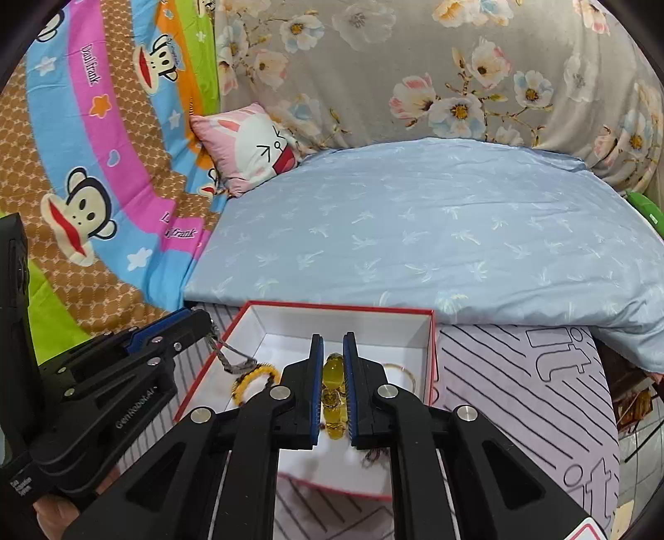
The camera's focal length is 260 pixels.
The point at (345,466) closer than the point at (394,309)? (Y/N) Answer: Y.
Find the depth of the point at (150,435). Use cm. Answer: 23.2 centimeters.
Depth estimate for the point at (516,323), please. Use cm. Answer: 25.8 centimeters.
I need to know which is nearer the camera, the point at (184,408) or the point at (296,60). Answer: The point at (184,408).
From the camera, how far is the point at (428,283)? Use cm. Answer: 31.7 centimeters.
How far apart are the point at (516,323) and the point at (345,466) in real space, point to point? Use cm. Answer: 25.6 centimeters.
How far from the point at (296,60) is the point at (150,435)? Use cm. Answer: 112.3 centimeters.
